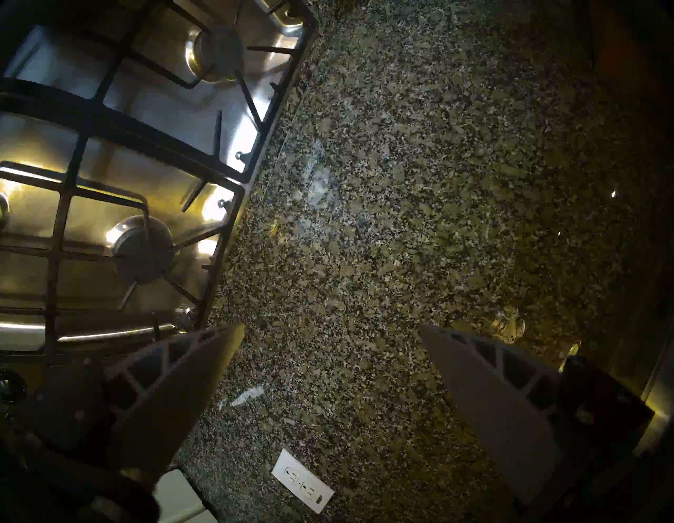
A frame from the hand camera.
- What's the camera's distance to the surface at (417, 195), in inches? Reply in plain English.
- From where the picture was taken, the surface at (417, 195) is about 13.4 in away.
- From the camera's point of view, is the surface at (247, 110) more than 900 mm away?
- no
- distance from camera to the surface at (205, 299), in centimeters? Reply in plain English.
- The range from the camera to the surface at (205, 299) is 43.8 cm.
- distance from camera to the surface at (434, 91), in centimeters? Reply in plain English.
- From the viewpoint of this photo, the surface at (434, 91) is 33.9 cm away.
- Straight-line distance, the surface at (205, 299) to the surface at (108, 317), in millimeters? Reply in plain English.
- The vector from the surface at (205, 299) to the surface at (108, 317) has a length of 154 mm.
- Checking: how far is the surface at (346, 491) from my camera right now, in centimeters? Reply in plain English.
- The estimated depth of the surface at (346, 491) from the camera is 34.7 cm.
